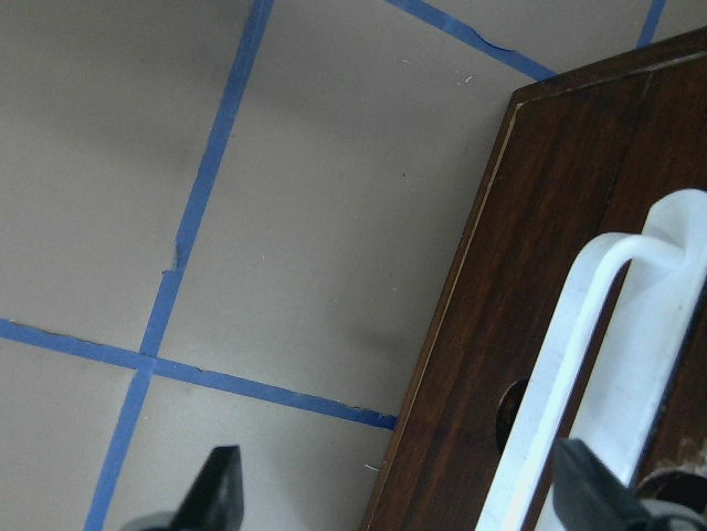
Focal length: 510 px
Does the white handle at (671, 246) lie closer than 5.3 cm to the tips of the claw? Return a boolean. False
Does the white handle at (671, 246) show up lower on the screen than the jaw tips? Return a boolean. False
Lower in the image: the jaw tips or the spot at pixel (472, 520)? The spot at pixel (472, 520)
